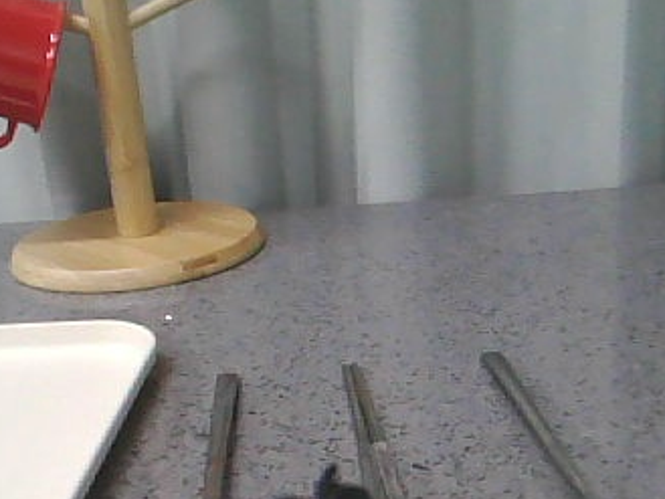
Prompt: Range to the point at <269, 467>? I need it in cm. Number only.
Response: 34.5

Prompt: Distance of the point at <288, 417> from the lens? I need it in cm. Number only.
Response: 38.1

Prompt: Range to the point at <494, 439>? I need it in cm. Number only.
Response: 35.6

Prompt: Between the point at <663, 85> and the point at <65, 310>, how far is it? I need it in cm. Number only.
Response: 40.8

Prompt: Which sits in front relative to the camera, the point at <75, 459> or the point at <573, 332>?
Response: point at <75, 459>

